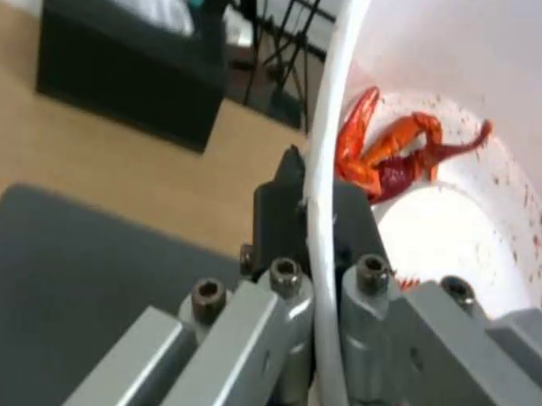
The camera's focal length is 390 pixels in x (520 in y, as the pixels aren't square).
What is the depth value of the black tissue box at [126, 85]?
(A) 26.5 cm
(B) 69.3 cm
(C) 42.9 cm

C

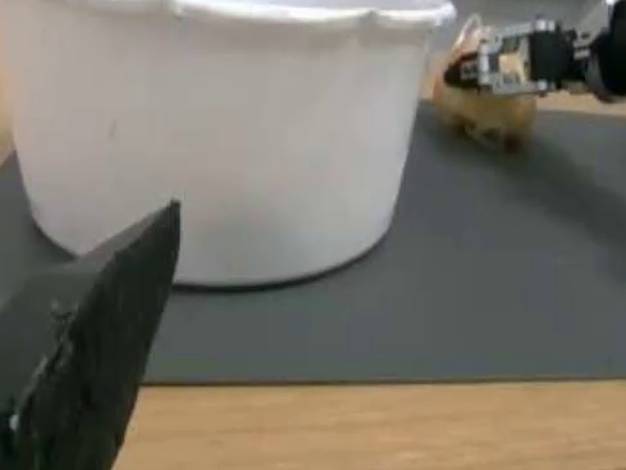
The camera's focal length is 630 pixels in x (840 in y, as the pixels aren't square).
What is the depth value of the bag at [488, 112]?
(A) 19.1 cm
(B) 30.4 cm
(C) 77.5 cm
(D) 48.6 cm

D

